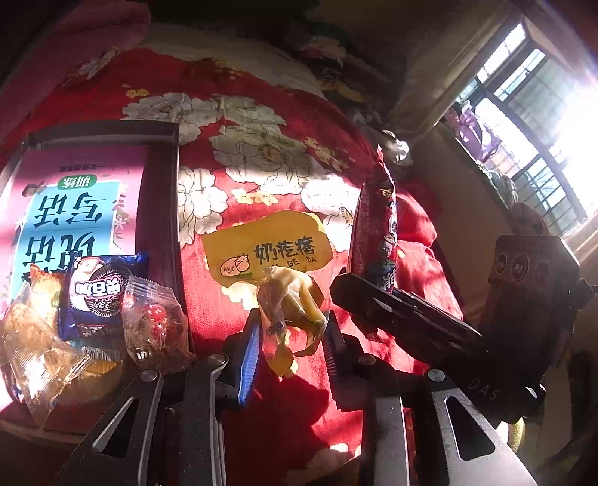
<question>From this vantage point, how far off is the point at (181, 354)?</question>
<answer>The camera sees the point at (181, 354) at a depth of 11.3cm.</answer>
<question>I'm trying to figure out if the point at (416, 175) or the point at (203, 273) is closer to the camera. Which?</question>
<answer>Between the point at (416, 175) and the point at (203, 273), the lens is nearest to the point at (203, 273).</answer>
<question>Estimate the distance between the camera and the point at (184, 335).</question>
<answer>The point at (184, 335) is at a depth of 12.1cm.</answer>
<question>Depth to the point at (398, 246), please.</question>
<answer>Looking through the camera, the point at (398, 246) is about 36.9cm away.</answer>
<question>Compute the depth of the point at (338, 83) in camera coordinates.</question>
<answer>The point at (338, 83) sits 125.3cm from the camera.</answer>
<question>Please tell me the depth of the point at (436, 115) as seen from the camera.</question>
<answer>In this image, the depth of the point at (436, 115) is roughly 119.3cm.</answer>
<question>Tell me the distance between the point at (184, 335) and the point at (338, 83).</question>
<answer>In the real scene, the point at (184, 335) and the point at (338, 83) are separated by 172.0cm, point to point.</answer>
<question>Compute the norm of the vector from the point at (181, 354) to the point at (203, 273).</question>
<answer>The actual distance between the point at (181, 354) and the point at (203, 273) is close to 8.4cm.</answer>
